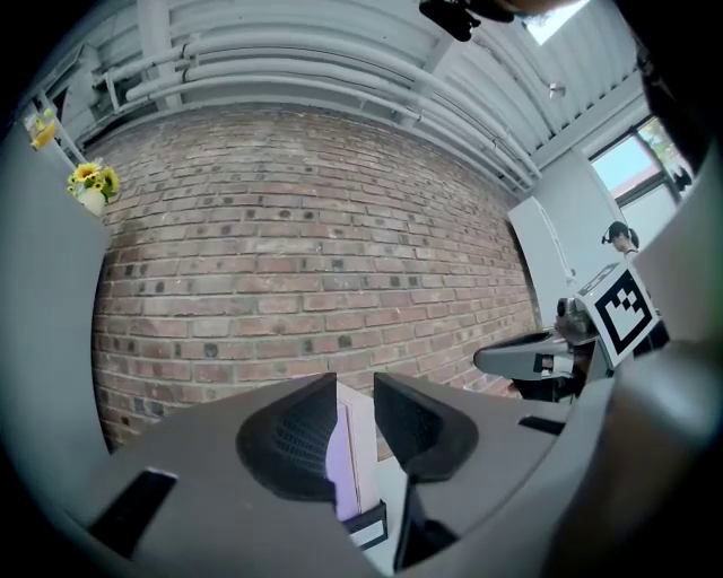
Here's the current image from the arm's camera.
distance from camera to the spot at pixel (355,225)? 0.596 m
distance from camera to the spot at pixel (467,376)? 0.595 m
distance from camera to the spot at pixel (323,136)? 0.697 m
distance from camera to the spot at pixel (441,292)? 0.652 m
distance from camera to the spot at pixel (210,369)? 0.330 m
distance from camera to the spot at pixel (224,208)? 0.445 m
